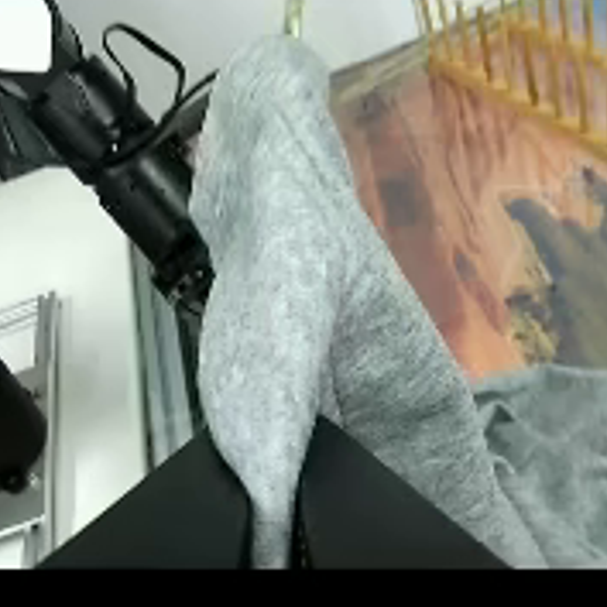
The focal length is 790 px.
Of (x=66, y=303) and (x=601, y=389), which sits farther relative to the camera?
(x=66, y=303)

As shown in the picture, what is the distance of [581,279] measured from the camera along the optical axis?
779 mm

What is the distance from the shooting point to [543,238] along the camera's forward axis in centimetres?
84.2

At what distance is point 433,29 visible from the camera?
121.4 centimetres

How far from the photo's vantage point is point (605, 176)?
880mm

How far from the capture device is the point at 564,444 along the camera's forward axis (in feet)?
1.842

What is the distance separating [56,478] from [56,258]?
1.248 ft

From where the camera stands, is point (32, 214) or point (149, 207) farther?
point (32, 214)

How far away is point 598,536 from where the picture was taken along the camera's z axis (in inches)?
17.82

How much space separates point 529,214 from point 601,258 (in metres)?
0.112

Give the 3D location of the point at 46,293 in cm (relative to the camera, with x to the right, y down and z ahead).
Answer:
(-29.8, -1.2, 90.0)

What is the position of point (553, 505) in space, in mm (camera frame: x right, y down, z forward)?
(147, 120, 469)

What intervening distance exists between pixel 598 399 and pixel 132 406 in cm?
40.1

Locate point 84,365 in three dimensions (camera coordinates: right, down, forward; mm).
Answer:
(-224, 63, 793)

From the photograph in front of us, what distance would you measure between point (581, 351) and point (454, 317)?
0.130 metres

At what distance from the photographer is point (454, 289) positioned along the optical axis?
82.4cm

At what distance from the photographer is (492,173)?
0.952 meters

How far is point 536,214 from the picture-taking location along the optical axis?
872 millimetres

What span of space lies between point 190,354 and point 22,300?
277mm

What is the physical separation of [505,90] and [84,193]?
581mm
